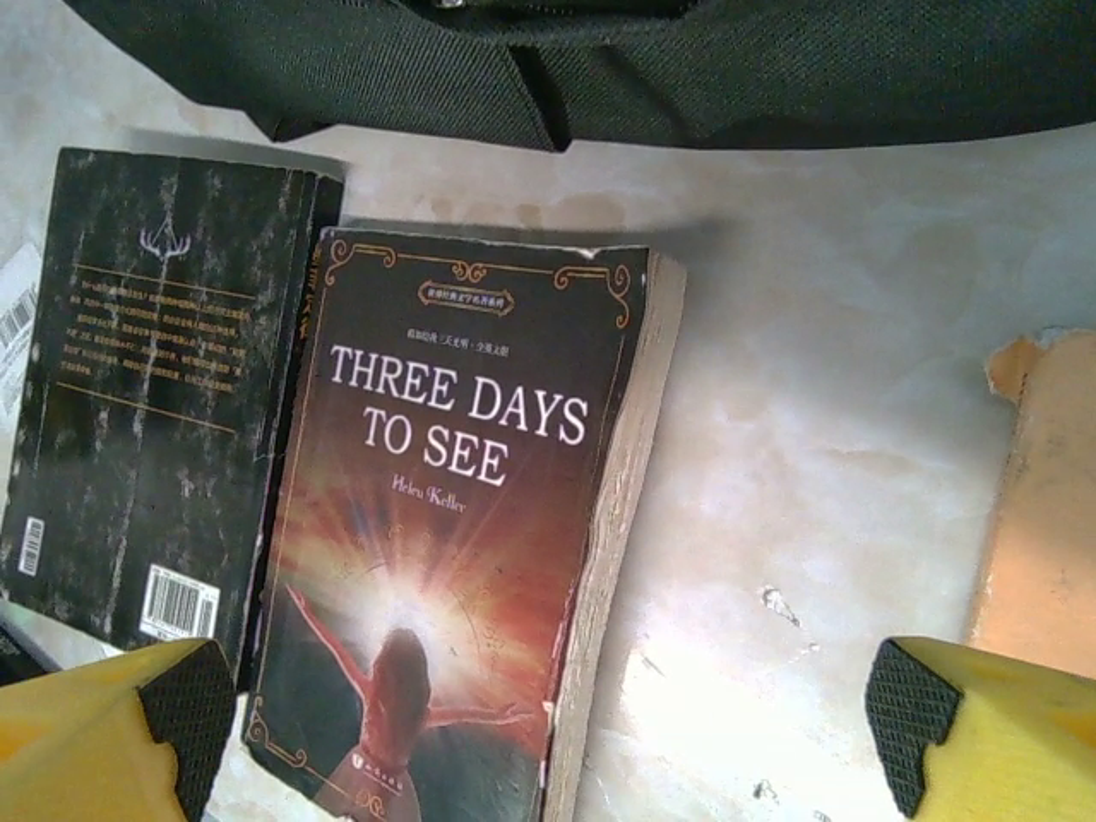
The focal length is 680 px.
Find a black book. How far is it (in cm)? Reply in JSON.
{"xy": [173, 317], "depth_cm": 27.5}
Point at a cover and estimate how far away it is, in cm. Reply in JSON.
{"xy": [470, 363], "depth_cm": 21.6}
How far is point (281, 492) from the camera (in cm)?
25.7
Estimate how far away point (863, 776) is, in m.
0.17
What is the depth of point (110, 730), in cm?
7.0
